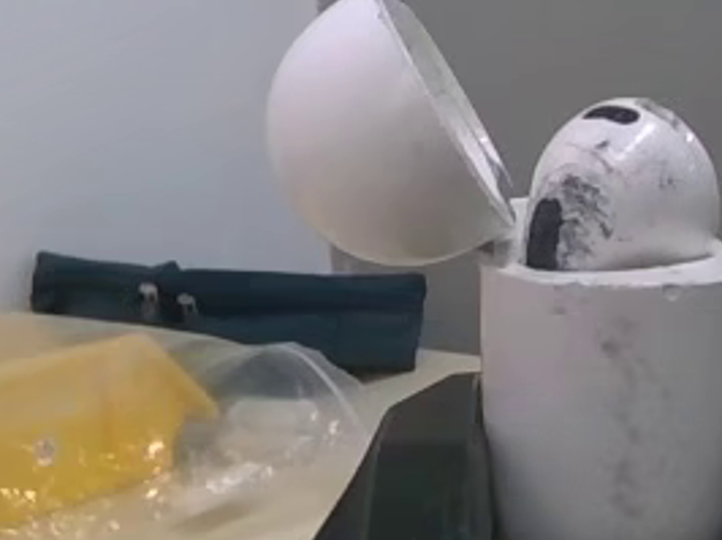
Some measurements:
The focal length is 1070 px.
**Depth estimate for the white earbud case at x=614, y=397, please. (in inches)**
2.9 in

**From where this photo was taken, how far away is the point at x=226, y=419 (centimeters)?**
54.0 cm

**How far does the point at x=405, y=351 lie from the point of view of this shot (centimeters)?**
78.5 cm

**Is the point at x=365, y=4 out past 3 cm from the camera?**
yes

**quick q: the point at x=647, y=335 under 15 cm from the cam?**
yes

